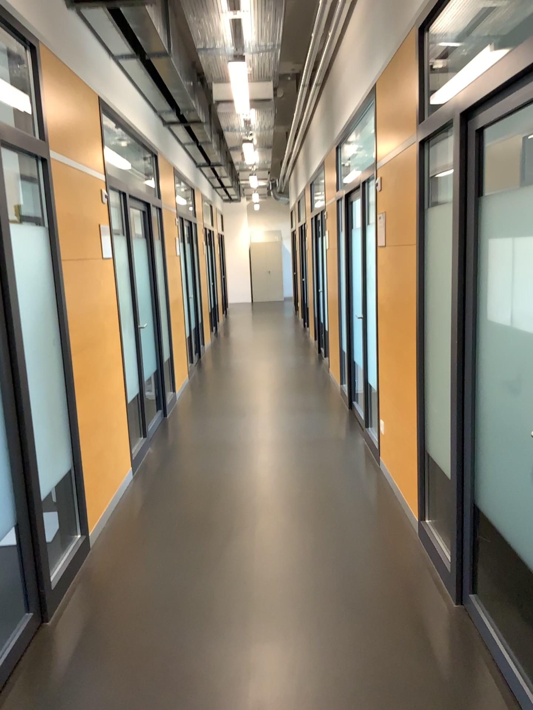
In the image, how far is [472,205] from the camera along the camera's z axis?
2.21 meters

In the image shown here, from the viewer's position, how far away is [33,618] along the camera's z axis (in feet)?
8.25

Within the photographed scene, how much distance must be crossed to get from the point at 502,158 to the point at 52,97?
7.83ft

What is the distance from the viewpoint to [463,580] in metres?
2.57

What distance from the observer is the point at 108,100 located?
13.3 ft

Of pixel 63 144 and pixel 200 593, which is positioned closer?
pixel 200 593

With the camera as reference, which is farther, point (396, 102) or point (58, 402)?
point (396, 102)

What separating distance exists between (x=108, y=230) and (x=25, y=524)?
2.07 m

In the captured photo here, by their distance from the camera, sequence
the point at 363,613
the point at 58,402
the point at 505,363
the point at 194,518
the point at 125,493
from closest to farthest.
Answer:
the point at 505,363, the point at 363,613, the point at 58,402, the point at 194,518, the point at 125,493

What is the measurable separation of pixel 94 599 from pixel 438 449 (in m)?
1.77

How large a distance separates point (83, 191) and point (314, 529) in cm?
231

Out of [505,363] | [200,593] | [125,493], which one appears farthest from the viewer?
[125,493]

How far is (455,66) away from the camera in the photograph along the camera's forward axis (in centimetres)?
326

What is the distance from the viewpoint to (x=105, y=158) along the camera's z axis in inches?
155

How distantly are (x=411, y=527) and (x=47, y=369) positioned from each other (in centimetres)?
213

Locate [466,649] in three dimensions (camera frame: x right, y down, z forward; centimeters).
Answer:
(78, 118, 231)

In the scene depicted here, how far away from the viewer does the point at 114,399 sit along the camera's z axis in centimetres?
387

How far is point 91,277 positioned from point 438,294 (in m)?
1.97

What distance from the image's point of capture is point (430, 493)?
330 centimetres

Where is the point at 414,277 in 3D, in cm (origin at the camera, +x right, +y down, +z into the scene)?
(80, -38, 321)

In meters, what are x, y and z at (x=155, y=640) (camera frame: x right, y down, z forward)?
(-0.45, 1.21, 2.45)

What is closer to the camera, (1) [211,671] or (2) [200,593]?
(1) [211,671]

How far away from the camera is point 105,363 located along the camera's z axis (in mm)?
3727
